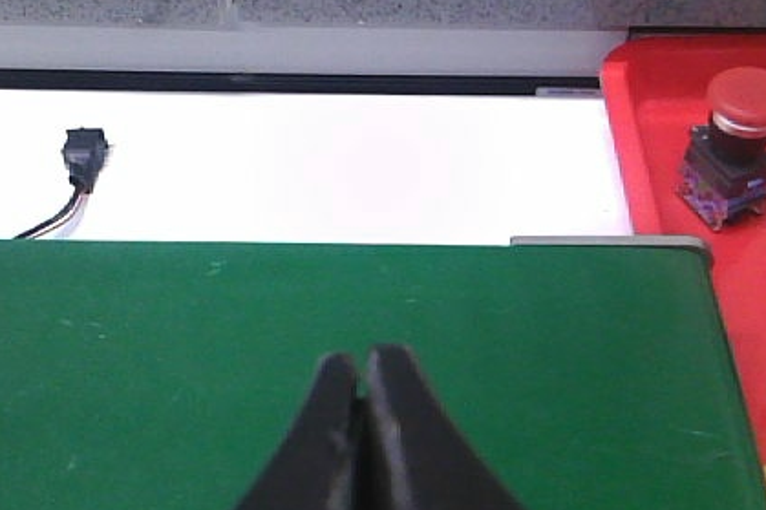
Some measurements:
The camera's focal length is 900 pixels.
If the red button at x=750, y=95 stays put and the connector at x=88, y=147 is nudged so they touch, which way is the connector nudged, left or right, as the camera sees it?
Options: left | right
right
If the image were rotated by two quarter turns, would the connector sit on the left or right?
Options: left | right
right
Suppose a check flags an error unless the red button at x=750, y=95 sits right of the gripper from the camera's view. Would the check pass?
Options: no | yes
yes
